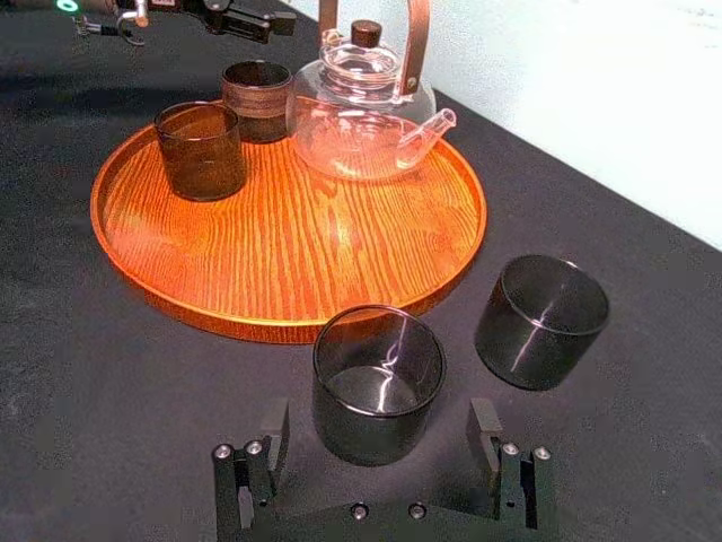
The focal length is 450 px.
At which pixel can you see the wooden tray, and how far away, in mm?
[305, 248], 348 mm

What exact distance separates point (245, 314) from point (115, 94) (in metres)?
0.384

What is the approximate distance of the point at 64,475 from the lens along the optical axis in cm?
22.0

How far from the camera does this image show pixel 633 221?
1.362 ft

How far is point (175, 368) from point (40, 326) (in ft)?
0.315

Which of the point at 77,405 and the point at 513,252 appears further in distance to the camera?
the point at 513,252

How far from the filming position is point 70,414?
0.242 metres

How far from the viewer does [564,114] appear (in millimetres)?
477

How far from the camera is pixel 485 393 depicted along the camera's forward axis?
274mm

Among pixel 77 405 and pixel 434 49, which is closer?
pixel 77 405

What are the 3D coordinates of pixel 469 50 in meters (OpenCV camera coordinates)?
(0.131, -0.281, 0.544)

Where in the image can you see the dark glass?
[378,388]

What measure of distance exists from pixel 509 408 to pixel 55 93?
57.4 centimetres

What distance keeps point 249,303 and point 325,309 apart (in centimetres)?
5.2

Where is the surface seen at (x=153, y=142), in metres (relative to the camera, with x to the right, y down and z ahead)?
(-0.208, -0.134, 0.438)

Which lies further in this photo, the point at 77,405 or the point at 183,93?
the point at 183,93

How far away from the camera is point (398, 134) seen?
1.248 ft

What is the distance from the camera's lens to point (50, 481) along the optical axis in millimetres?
218

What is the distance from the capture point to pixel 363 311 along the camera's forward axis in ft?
0.798
